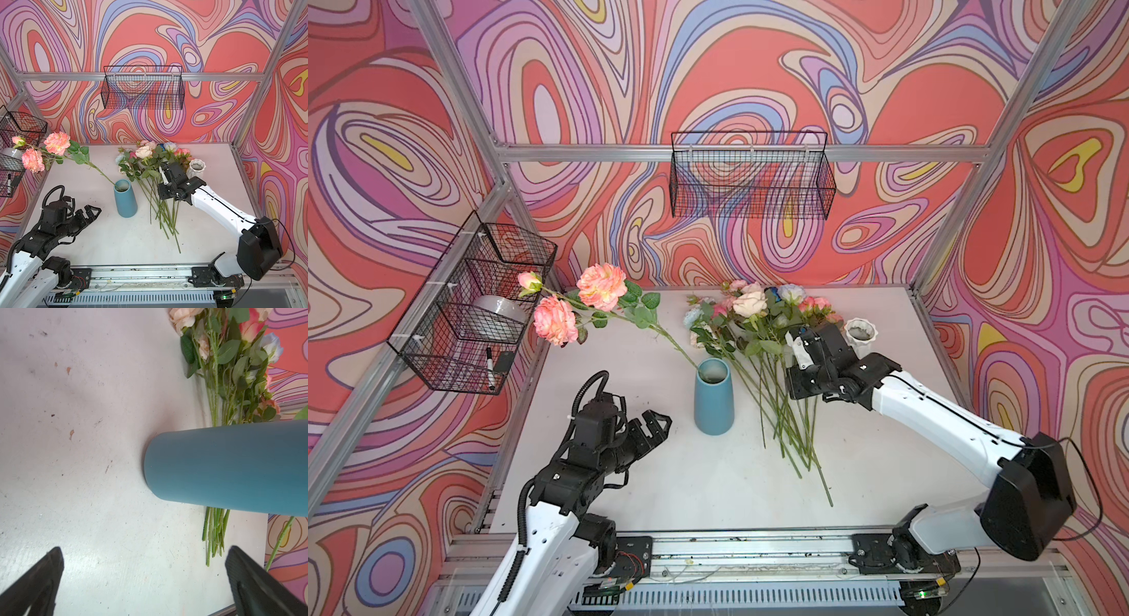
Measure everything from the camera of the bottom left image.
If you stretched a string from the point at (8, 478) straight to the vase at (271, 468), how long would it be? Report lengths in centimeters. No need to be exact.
Around 22 cm
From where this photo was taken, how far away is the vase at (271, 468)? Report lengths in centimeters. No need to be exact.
Around 15 cm
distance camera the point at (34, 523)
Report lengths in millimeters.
Around 157 mm
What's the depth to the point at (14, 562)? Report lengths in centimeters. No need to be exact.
Around 15 cm
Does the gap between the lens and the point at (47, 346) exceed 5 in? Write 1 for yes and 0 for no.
1
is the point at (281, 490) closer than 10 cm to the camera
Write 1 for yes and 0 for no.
0
